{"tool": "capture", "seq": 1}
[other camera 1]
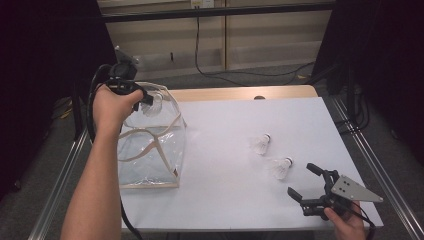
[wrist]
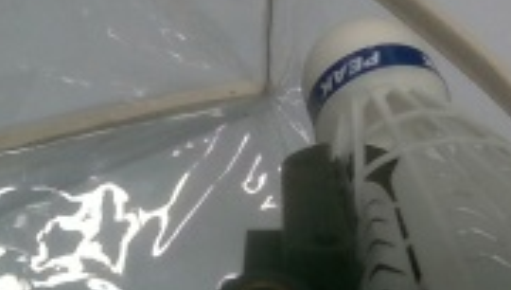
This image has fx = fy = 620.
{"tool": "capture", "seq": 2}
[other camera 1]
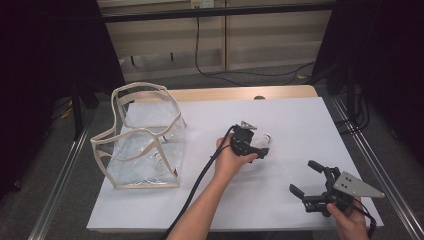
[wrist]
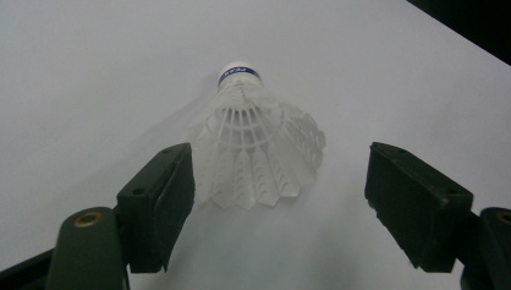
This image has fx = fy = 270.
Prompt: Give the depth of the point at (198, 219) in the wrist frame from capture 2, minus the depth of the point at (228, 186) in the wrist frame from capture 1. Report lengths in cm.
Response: -22.0 cm

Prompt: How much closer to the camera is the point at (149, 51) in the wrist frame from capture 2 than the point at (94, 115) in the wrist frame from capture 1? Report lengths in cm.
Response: 17.6 cm

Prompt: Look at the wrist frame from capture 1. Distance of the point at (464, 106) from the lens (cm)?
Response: about 38.1 cm

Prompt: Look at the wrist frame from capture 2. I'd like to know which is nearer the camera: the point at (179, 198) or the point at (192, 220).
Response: the point at (179, 198)

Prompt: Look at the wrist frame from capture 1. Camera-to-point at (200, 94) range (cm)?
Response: about 35.4 cm

